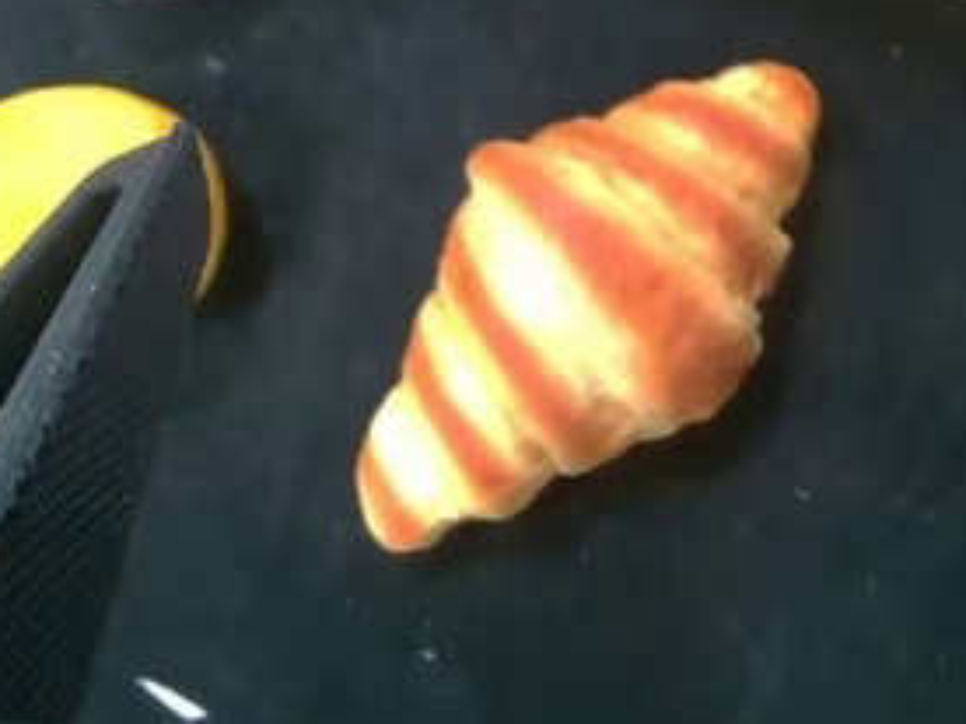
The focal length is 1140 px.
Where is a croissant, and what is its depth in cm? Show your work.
Location: (586, 341)
Edge pixels: (446, 255), (747, 367)
Apparent size = √((747 - 446)² + (367 - 255)²) = 321 px
True size ≈ 7.7 cm
Distance = focal length × true size / apparent size = 1140 × 7.7 / 321 = 27.3 cm
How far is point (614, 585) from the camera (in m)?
0.29
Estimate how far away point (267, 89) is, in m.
0.33
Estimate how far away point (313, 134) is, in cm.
32.4
